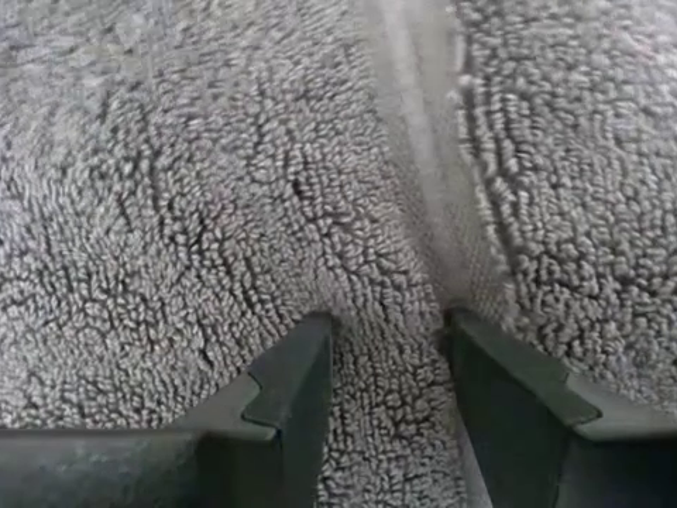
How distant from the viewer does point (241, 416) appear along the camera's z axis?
59mm

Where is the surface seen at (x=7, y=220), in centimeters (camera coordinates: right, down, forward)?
(-7.9, -0.8, 11.1)

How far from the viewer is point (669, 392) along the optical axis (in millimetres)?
97

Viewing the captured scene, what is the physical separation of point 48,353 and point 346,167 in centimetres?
8.6

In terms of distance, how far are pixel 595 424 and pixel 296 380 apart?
0.135 ft

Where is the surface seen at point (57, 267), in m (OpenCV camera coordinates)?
(-0.067, 0.003, 0.111)

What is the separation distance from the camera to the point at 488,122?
9.7cm

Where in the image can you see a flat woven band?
[413, 155]

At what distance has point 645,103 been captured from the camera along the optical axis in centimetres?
9.3

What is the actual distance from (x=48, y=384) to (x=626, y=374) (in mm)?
136

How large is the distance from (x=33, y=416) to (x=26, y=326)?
0.02 m

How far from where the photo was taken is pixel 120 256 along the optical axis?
0.11 m

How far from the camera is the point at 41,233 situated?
11.1 cm

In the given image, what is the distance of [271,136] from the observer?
4.04 inches

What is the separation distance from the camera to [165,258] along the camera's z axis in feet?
0.35
